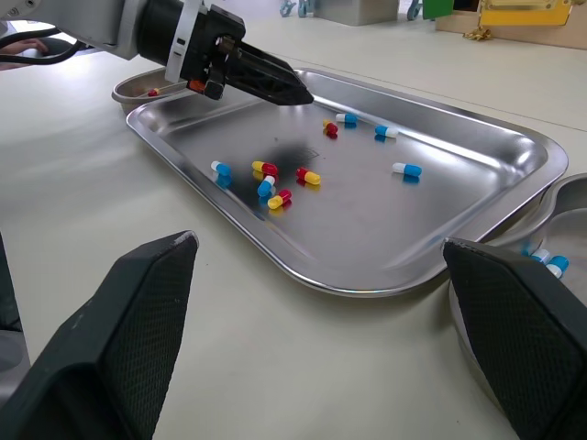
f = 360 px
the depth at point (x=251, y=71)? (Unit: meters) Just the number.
0.271
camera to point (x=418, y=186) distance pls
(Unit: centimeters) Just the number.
24.0
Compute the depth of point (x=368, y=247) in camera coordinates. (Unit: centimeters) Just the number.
19.5
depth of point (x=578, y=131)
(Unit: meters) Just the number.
0.283
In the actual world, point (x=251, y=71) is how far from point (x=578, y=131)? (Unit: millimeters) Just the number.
266
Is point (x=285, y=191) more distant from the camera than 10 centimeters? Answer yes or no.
yes
